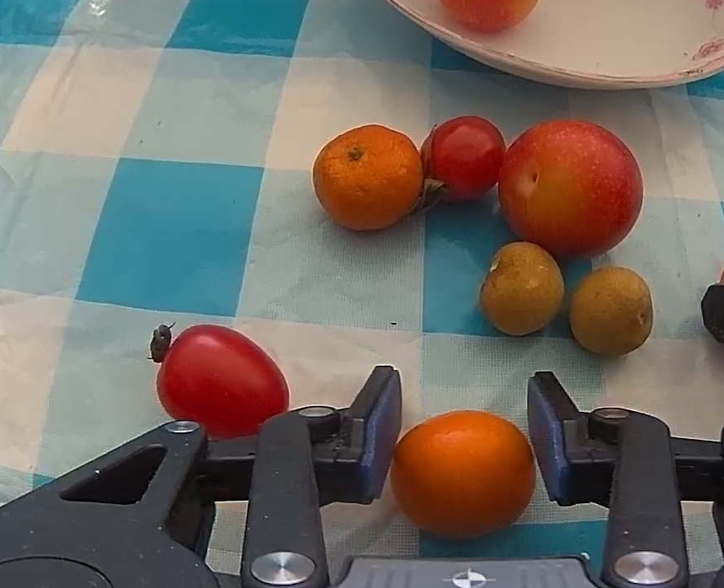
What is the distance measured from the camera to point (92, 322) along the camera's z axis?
0.185m

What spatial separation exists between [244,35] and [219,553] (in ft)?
0.655

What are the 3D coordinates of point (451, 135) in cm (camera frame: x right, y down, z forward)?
(2.8, -5.0, 19.0)

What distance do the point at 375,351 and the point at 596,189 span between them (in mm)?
80

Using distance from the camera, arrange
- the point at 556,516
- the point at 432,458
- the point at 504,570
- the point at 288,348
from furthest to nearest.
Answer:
the point at 288,348 > the point at 556,516 > the point at 432,458 > the point at 504,570

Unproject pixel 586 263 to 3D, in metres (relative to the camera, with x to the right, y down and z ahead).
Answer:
(0.073, -0.010, 0.192)

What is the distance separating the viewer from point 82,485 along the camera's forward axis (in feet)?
0.279

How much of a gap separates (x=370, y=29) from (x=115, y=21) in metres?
0.119

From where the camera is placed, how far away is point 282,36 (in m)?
0.243

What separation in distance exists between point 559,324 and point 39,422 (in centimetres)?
16.5

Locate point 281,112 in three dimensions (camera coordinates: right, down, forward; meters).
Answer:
(-0.032, -0.067, 0.224)

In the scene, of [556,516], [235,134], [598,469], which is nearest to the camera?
[598,469]

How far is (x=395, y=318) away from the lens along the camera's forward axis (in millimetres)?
188

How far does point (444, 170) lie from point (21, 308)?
14.8 cm

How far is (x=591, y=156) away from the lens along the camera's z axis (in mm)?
166

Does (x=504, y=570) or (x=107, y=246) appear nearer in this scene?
(x=504, y=570)

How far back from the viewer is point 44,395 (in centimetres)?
17.3

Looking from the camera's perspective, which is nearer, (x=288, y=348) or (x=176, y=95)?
(x=288, y=348)

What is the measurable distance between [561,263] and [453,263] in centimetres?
3.5

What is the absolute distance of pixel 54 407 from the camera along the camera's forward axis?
172mm

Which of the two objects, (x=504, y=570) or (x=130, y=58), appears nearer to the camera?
(x=504, y=570)

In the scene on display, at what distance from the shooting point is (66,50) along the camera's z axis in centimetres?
23.7

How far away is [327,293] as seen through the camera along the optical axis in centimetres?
19.1
